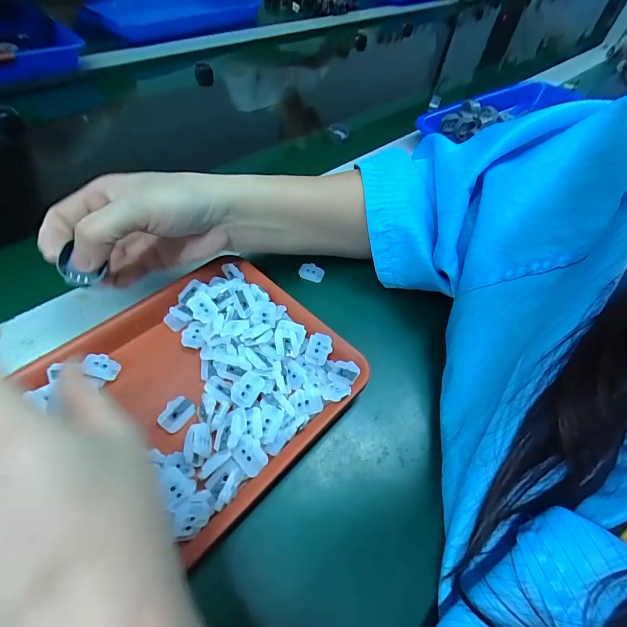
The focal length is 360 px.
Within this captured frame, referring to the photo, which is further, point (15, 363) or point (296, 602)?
point (15, 363)

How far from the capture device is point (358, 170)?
29.2 cm

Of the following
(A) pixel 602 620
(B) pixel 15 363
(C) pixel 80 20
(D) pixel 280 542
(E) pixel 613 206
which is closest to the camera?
(A) pixel 602 620

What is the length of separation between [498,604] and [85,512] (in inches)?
6.24

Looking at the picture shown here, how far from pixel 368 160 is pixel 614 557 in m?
0.284

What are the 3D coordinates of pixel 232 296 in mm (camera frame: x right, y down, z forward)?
(-61, -12, 267)

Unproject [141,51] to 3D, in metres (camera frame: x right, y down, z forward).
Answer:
(-0.341, -0.518, 0.706)

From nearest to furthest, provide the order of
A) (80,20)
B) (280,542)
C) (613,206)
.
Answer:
(613,206) < (280,542) < (80,20)

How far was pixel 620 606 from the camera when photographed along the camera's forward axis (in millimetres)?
126

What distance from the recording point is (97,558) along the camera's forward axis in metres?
0.111

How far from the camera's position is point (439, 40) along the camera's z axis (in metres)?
1.011

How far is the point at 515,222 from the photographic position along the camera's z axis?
0.225 meters

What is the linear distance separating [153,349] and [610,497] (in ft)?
0.879

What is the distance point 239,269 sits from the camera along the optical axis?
0.287 meters

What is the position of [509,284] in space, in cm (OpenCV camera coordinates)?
(12.1, -1.8, 22.0)

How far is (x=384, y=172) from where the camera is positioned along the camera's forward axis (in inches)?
11.20

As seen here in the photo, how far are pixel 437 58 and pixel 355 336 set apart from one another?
1.114m

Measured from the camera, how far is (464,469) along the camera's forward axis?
0.192 meters

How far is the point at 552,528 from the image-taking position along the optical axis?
14.5 cm

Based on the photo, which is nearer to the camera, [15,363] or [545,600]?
[545,600]

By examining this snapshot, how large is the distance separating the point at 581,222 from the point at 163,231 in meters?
0.245

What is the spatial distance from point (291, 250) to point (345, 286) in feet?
0.204

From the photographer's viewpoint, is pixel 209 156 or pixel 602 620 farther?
pixel 209 156
